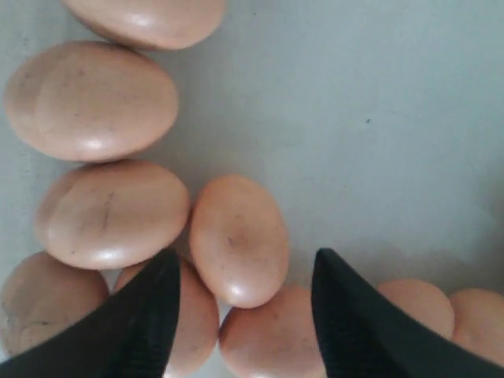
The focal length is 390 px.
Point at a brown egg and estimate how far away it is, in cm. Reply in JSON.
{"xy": [84, 101], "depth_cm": 12.4}
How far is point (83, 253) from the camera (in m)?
0.135
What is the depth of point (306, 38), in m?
0.176
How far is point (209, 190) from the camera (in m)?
0.157
